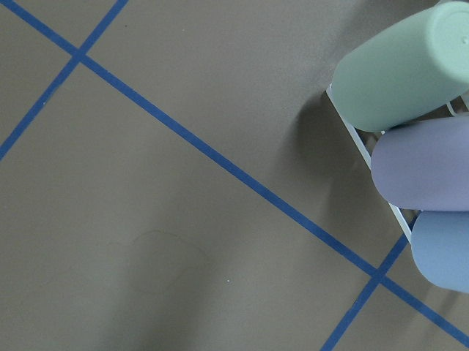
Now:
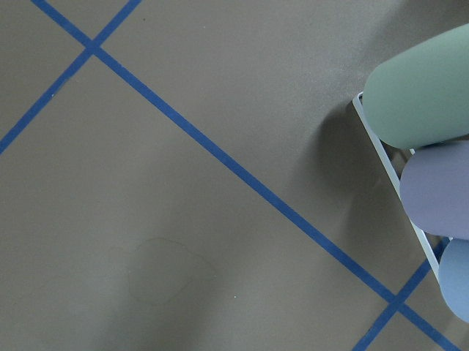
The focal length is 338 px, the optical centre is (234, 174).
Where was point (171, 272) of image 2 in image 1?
[168, 261]
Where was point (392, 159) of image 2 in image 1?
[366, 143]
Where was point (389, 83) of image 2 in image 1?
[353, 73]
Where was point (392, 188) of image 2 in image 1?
[368, 170]
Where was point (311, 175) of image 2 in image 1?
[292, 163]
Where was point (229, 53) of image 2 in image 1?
[208, 53]
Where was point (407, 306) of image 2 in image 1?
[388, 278]
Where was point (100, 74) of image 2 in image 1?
[88, 80]
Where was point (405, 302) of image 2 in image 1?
[386, 274]
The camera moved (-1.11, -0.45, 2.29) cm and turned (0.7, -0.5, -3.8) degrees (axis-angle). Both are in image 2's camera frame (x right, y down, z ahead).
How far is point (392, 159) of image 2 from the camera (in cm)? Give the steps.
In image 1: (366, 143)
Lens distortion: small
Corrected for the turn = (366, 143) rotated by (-0.7, 0.5, 3.8) degrees = (371, 156)
Shift in x = 371 - 392 = -21 px
Pixels from centre = 371 - 234 = 137 px
Depth = (focal length * move right - pixels from centre * move ahead) / shift = (338 * (-1.11) - 137 * 2.29) / (-21) = (-375.18 - 313.73) / (-21) = -688.91 / (-21) = 32.8 cm
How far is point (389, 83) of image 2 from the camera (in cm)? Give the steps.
In image 1: (353, 73)
Lens distortion: small
Corrected for the turn = (353, 73) rotated by (-0.7, 0.5, 3.8) degrees = (362, 85)
Shift in x = 362 - 389 = -27 px
Pixels from centre = 362 - 234 = 128 px
Depth = (focal length * move right - pixels from centre * move ahead) / shift = (338 * (-1.11) - 128 * 2.29) / (-27) = (-375.18 - 293.12) / (-27) = -668.3 / (-27) = 24.8 cm
